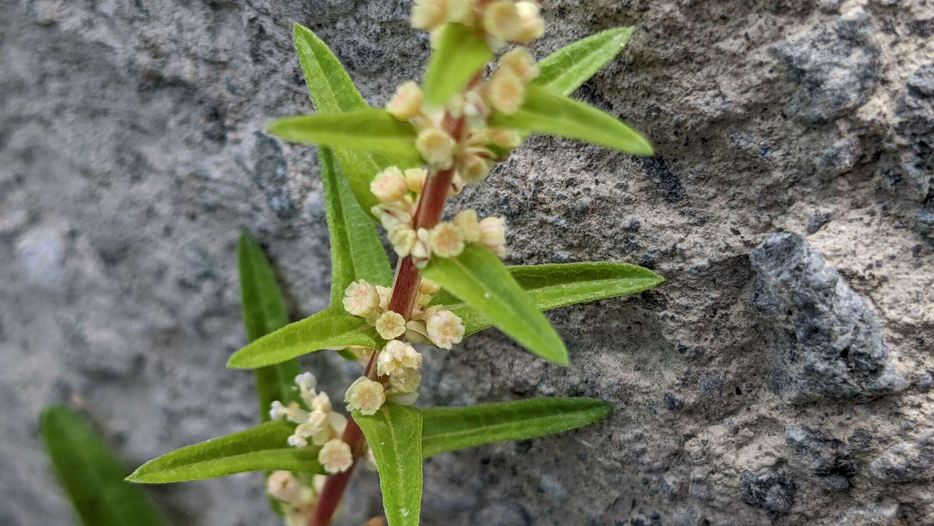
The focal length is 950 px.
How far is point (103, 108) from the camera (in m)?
0.121
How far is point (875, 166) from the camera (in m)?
0.090
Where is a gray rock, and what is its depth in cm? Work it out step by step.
Location: (816, 328)
Edges: (762, 241), (863, 399)
Size in the image = sqrt((863 - 762)^2 + (399 - 241)^2) = 188 px
Physical size: about 1.8 cm
Depth = focal length * physical size / size in the image = 950 * 1.8 / 188 = 9.1 cm
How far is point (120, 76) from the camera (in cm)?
11.8
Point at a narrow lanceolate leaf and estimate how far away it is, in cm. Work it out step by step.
Location: (560, 286)
Edges: (432, 303), (661, 277)
Size in the image = sqrt((661 - 432)^2 + (303 - 277)^2) = 230 px
Physical size: about 2.2 cm
Depth = focal length * physical size / size in the image = 950 * 2.2 / 230 = 9.1 cm
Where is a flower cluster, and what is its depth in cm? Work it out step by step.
Location: (397, 350)
Edges: (372, 414), (423, 278)
Size in the image = sqrt((423 - 372)^2 + (414 - 278)^2) = 145 px
Physical size: about 1.3 cm
Depth = focal length * physical size / size in the image = 950 * 1.3 / 145 = 8.5 cm
